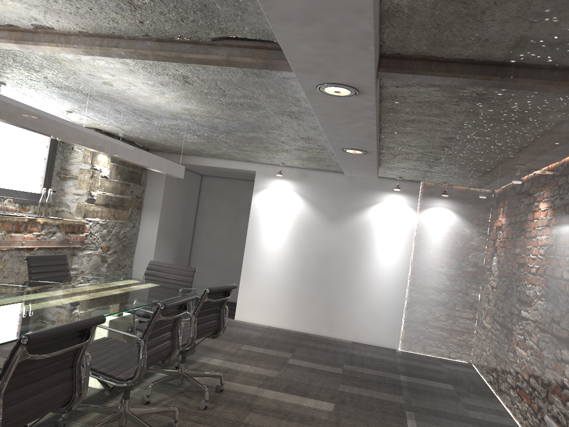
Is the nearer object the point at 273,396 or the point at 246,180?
the point at 273,396

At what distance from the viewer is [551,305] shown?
117cm

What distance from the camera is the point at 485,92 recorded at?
97.7 inches

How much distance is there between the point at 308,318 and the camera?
6461mm

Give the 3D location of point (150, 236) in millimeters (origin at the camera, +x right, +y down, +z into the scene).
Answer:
(-1883, 325, 6945)

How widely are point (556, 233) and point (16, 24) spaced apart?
8.66ft

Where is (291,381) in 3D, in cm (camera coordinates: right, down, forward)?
(6, 147, 430)

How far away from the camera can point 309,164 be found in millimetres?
6153

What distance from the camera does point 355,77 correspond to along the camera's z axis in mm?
2174

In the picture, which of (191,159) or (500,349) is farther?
(191,159)

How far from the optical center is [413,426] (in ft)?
11.7

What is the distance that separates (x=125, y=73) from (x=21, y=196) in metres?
2.72

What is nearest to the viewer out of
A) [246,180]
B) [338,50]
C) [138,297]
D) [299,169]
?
[338,50]

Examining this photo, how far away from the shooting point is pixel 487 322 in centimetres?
178

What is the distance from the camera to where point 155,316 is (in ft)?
8.41

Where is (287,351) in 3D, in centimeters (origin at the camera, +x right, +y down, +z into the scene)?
(3, 150, 536)

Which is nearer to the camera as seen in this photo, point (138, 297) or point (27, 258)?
point (138, 297)

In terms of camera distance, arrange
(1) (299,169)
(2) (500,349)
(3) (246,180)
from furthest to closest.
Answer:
(3) (246,180) → (1) (299,169) → (2) (500,349)

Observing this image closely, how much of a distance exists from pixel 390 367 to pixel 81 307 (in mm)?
3572

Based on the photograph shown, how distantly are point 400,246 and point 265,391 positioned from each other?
119 inches

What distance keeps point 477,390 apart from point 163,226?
5.86m

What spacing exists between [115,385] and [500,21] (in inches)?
94.0

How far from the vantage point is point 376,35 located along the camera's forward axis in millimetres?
1814
